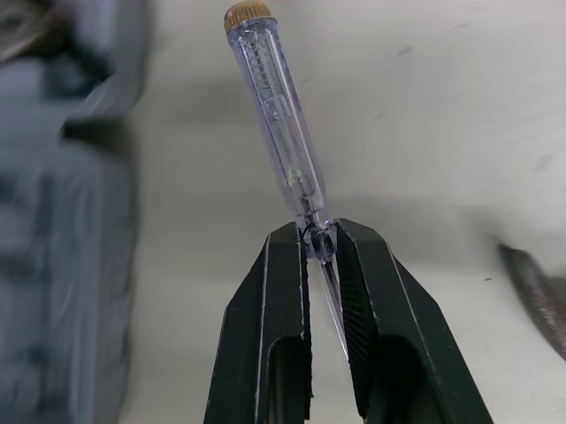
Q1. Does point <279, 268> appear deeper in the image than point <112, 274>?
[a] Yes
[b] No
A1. b

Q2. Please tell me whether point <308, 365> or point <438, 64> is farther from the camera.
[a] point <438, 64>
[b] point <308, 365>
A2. a

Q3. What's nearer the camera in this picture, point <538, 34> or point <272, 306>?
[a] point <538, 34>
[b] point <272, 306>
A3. b

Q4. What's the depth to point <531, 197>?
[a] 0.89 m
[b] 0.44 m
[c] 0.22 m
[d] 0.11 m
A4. d

